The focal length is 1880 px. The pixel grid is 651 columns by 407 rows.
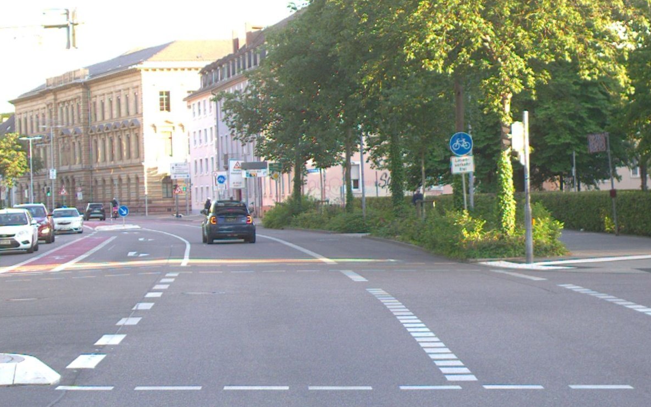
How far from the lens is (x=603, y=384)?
15568 mm

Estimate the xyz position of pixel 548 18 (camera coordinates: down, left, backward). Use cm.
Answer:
(-432, -525, -4426)

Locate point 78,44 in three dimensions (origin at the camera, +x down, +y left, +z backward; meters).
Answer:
(-3.50, 5.48, -41.64)

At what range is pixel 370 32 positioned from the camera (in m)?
45.6

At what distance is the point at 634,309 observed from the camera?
977 inches

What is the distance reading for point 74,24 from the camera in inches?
1640

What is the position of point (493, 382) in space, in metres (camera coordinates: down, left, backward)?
(1.49, -1.41, -15.75)

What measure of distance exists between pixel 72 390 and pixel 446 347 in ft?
17.6

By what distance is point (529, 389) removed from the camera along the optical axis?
15.1m

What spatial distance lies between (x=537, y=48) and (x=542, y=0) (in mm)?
1134

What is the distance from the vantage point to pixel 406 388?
50.2 ft

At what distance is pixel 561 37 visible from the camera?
144ft

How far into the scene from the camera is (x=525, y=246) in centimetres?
4359

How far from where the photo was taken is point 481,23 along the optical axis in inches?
1610
